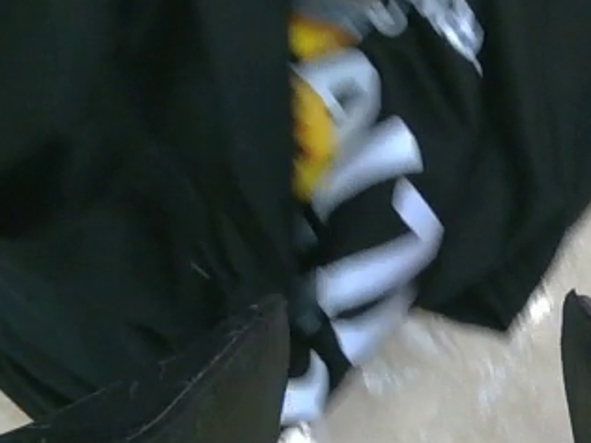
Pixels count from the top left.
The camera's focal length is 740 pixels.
| Euclidean distance the point at column 86, row 129 to the point at column 158, row 311 (inches) | 2.0 |
| pixel of the lettering | column 320, row 2 |
